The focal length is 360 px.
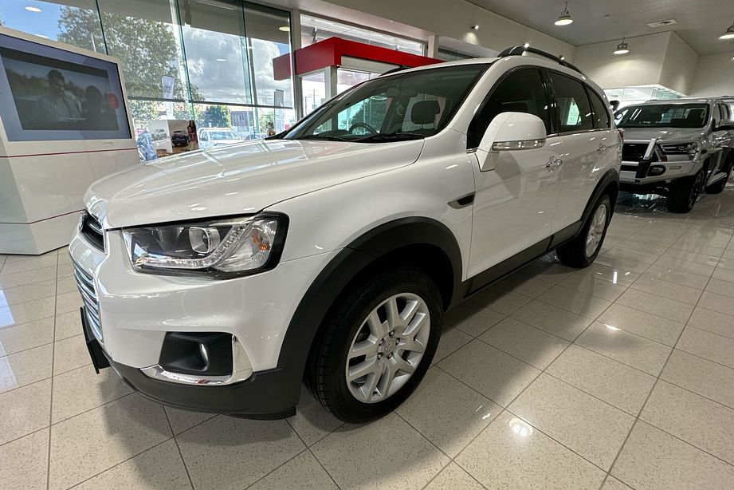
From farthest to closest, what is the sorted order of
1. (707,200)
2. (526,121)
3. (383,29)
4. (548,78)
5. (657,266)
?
1. (383,29)
2. (707,200)
3. (657,266)
4. (548,78)
5. (526,121)

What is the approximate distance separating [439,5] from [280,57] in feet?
13.4

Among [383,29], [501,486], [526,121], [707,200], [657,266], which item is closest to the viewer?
[501,486]

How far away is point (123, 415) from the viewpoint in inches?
58.6

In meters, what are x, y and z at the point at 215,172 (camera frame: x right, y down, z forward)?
(-0.49, -0.23, 1.16)

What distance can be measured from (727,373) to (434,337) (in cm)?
153

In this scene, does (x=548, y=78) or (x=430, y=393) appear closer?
(x=430, y=393)

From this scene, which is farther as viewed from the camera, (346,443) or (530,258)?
(530,258)

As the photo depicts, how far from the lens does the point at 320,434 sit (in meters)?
1.42

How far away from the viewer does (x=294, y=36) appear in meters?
7.10

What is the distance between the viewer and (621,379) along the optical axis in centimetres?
175

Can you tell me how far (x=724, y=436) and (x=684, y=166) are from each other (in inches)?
179

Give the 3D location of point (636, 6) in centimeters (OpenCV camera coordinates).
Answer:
(695, -615, 958)

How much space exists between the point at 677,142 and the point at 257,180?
5.67 meters

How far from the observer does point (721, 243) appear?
394 centimetres

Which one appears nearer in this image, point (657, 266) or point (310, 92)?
point (657, 266)

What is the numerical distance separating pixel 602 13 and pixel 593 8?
0.61 metres

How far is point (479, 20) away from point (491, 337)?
33.1 feet

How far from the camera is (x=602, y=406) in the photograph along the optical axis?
5.17 feet

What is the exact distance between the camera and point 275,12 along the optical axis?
6844 millimetres

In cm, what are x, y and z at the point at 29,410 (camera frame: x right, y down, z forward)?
(-147, 72, 151)

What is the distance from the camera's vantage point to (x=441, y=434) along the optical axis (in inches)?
55.7

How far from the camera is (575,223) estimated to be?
257 cm
